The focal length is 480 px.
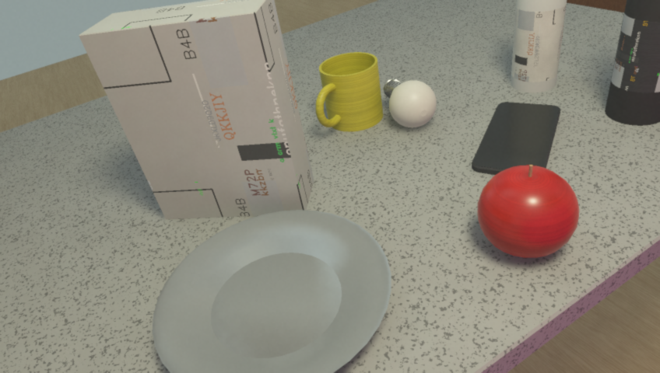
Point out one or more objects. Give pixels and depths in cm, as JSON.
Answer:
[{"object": "phone", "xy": [517, 137], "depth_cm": 53.1}, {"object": "plate", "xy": [274, 297], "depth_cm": 40.5}, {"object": "mug", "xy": [349, 92], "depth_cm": 58.4}, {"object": "box", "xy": [206, 106], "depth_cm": 43.1}]

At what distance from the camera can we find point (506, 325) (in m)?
0.35

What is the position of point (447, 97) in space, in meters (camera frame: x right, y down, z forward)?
(0.161, -0.121, 0.650)

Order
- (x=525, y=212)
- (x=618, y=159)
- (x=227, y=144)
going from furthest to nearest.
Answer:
(x=618, y=159) > (x=227, y=144) > (x=525, y=212)

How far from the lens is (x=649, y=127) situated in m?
0.52

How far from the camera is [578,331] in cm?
131.4

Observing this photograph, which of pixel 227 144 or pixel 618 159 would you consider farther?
pixel 618 159

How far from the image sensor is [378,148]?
0.58 m

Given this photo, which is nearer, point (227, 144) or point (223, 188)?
point (227, 144)

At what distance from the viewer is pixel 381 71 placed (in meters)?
0.76

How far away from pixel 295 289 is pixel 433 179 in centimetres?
19.6

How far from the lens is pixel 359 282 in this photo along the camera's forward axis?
0.39m

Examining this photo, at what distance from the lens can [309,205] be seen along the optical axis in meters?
0.51

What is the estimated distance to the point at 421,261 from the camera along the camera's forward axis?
416 mm

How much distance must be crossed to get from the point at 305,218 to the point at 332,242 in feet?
0.13

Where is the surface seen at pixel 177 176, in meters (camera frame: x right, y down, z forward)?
(-0.156, -0.011, 0.486)

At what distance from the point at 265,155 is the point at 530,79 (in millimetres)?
373

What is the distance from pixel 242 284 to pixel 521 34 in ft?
1.48
